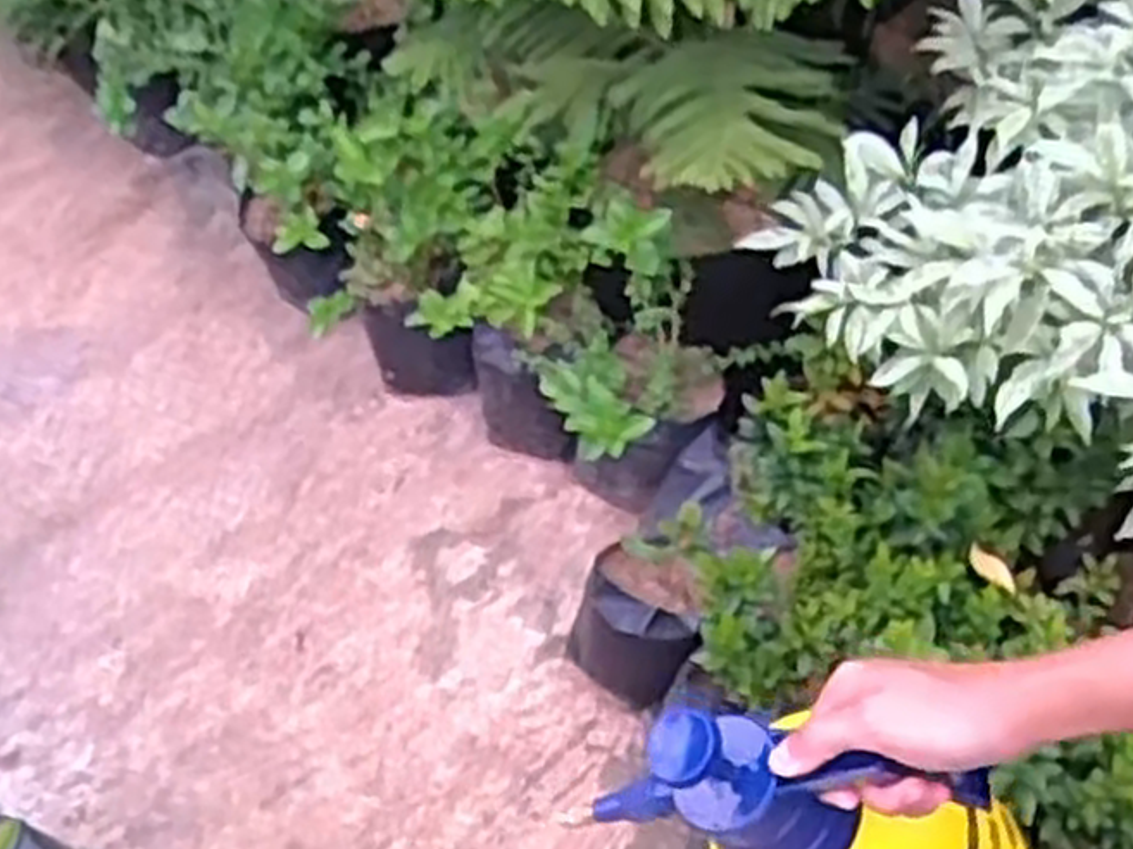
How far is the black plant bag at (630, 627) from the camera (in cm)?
139.8
